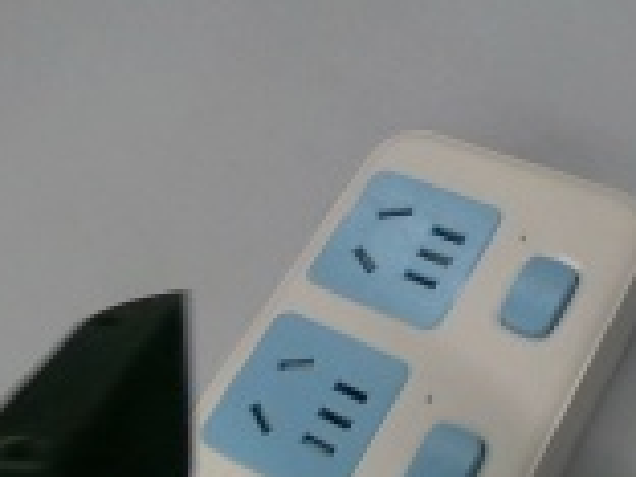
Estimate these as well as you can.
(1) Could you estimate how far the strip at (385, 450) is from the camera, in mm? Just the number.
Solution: 172
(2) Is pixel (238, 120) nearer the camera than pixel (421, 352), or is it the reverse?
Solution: pixel (421, 352)
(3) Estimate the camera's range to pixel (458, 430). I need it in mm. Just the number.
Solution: 169
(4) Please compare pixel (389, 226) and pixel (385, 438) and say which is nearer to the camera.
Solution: pixel (385, 438)
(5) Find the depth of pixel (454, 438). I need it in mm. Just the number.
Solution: 168
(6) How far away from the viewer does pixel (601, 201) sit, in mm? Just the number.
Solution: 190
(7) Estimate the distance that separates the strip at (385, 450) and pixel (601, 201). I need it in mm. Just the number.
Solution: 72
